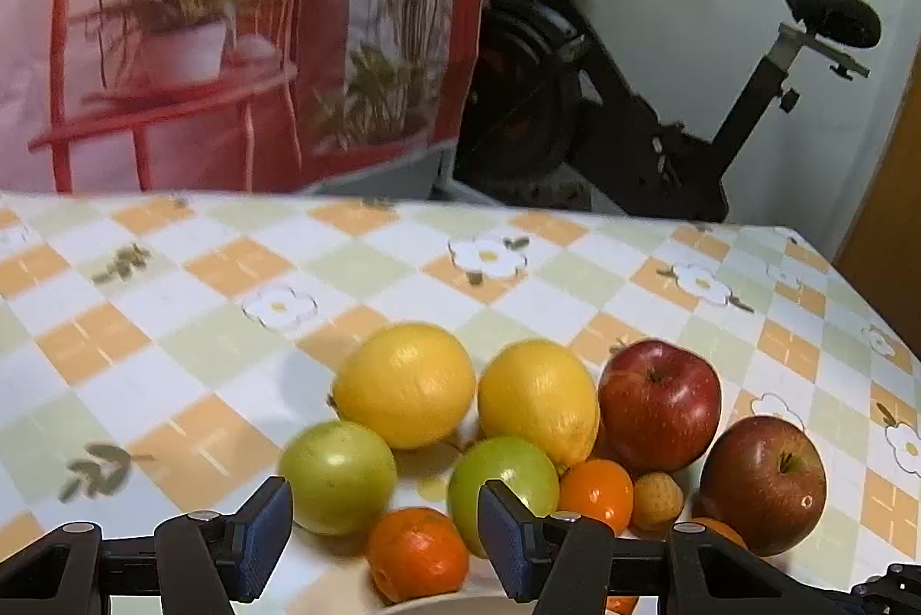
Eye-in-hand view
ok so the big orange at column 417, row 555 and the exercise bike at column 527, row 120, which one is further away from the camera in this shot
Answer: the exercise bike
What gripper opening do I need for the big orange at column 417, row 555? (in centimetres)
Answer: 3.5 cm
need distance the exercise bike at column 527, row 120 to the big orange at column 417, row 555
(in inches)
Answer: 50.2 in
